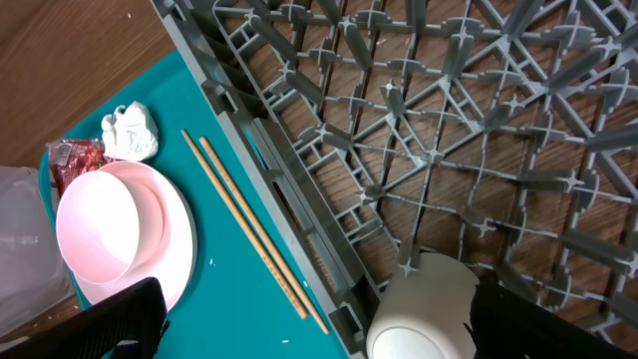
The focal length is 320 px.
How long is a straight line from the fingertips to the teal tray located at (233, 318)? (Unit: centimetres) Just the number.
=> 29.3
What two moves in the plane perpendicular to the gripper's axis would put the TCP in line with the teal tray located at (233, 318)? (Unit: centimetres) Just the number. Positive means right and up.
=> (-9.0, -21.1)
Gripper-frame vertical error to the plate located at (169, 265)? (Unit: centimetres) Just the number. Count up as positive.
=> -17.0
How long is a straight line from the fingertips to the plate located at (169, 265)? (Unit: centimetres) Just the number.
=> 32.2
